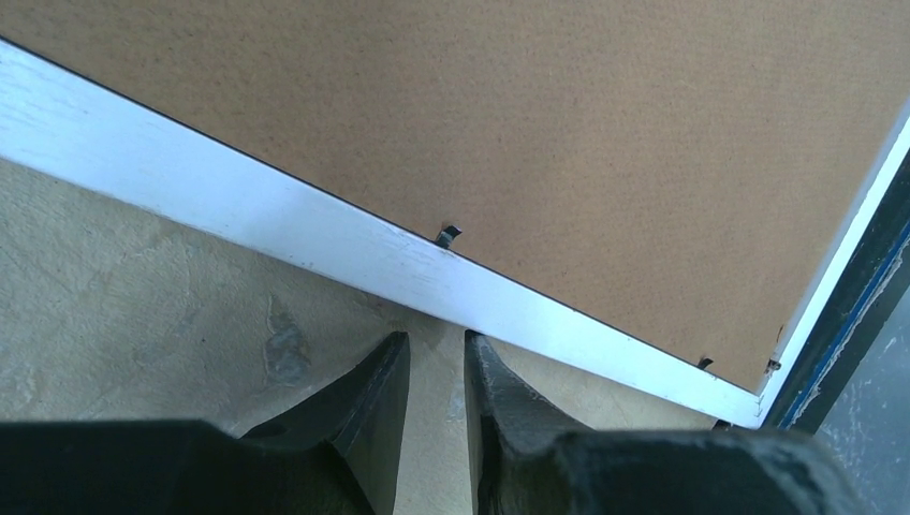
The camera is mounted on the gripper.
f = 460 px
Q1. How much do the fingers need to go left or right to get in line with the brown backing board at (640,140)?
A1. Maybe 69 mm to the right.

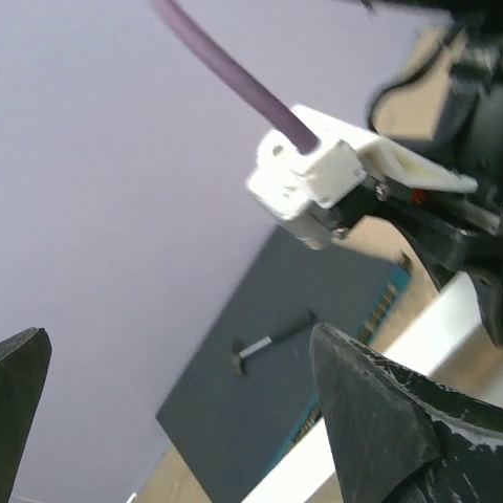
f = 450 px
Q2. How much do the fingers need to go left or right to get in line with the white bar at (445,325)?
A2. Maybe 142 mm to the right.

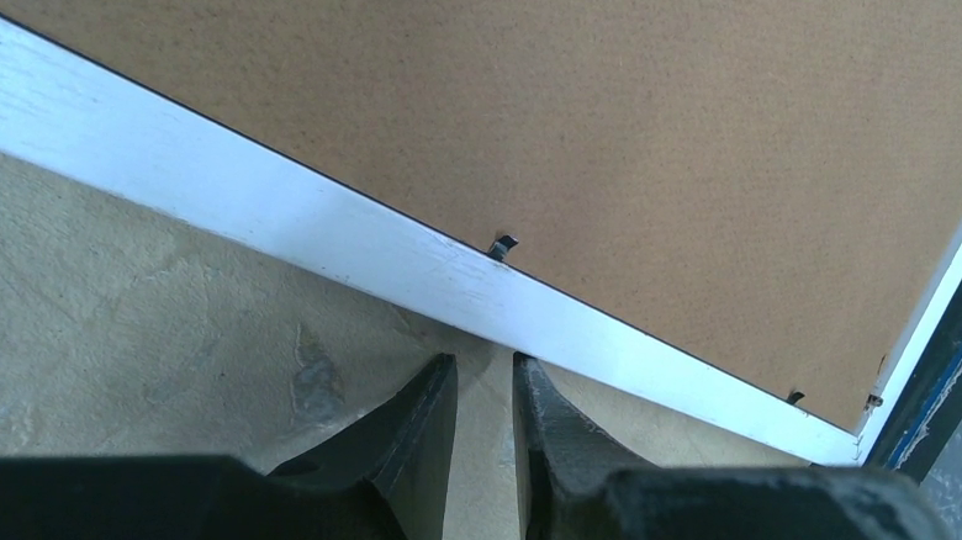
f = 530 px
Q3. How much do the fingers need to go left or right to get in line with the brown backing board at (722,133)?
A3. Maybe 71 mm to the right.

